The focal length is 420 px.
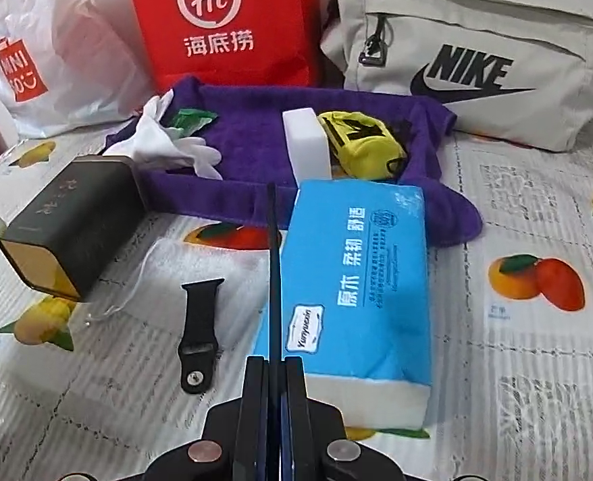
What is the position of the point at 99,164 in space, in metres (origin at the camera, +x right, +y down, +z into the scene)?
(-0.175, -0.070, 0.339)

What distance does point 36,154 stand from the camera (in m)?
0.523

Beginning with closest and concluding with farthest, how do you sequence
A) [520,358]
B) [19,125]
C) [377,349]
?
1. [377,349]
2. [520,358]
3. [19,125]

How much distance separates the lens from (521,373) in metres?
0.226

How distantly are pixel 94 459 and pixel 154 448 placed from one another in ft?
0.133

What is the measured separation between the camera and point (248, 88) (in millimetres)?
497

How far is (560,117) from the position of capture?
0.393 meters

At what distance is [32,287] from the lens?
31.6 centimetres

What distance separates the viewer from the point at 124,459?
0.204 meters

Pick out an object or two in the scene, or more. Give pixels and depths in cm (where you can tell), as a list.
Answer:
- white sponge (306,142): 33.6 cm
- yellow pouch (367,142): 36.1 cm
- thin black watch strap (273,290)

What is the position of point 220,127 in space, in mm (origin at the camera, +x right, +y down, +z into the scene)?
(-91, -138, 489)

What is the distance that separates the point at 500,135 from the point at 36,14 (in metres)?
0.598

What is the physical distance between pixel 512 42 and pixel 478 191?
7.38 inches

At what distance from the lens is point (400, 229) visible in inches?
9.65

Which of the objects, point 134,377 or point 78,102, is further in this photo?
point 78,102

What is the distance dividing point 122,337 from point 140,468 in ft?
0.337

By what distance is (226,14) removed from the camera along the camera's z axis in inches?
18.23

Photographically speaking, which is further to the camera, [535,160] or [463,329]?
[535,160]
